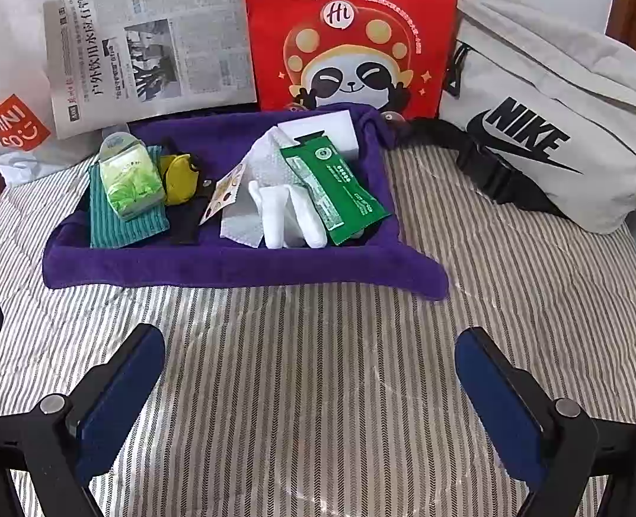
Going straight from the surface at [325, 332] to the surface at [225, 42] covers 13 inches.
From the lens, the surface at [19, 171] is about 16 inches away.
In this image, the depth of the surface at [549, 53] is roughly 11 inches.
